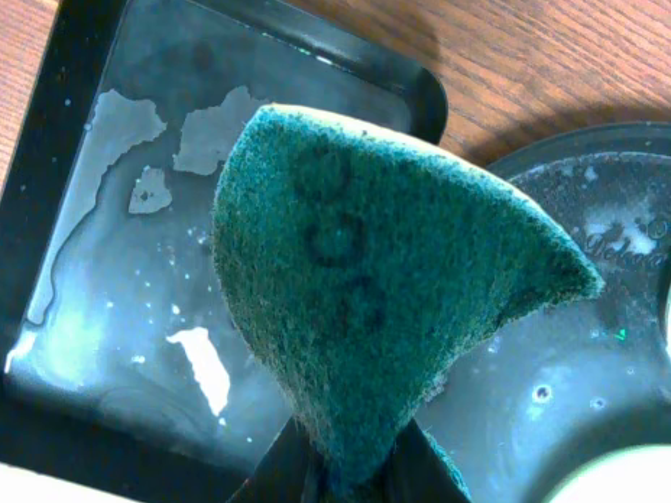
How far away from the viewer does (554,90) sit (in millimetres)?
278

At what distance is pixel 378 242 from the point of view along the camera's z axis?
67 mm

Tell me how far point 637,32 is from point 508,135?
100 mm

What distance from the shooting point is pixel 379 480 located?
7.4cm

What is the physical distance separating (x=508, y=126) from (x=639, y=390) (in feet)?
0.654

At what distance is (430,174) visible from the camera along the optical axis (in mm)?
68

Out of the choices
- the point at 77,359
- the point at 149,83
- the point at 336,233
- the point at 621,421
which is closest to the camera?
the point at 336,233

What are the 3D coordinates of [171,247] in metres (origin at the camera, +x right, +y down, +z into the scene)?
(-0.095, -0.002, 0.275)

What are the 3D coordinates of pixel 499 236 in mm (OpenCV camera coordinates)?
(25, -2, 70)

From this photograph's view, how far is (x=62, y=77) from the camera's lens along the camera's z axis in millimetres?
234

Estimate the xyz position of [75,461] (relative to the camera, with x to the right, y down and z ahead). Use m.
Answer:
(-0.143, 0.116, 0.261)

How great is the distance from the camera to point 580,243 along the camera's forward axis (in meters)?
0.288

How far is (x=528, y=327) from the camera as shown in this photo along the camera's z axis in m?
0.295

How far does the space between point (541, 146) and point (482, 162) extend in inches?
1.35

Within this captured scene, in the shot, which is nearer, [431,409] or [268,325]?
[268,325]

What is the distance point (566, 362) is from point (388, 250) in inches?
11.14

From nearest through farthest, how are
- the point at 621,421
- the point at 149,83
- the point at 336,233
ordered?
the point at 336,233 → the point at 149,83 → the point at 621,421

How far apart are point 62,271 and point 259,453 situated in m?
0.161

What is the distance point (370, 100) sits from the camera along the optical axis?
0.269m

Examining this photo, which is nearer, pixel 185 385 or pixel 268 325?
pixel 268 325

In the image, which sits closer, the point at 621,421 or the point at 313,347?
the point at 313,347

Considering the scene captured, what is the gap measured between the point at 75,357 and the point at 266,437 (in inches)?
4.88

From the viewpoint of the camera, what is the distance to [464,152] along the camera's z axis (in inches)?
11.02
